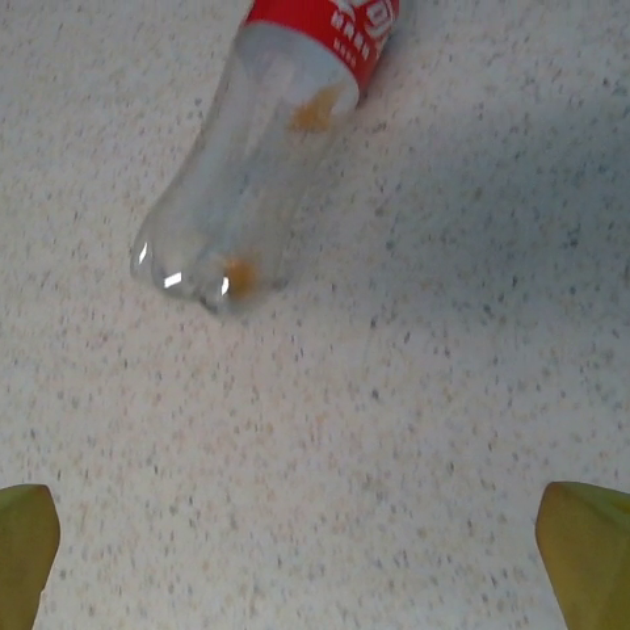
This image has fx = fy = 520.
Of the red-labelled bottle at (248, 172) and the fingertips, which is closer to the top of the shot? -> the red-labelled bottle at (248, 172)
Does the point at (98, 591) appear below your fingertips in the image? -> yes
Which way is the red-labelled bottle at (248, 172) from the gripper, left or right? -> left
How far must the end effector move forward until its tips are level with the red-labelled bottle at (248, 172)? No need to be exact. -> 6 in
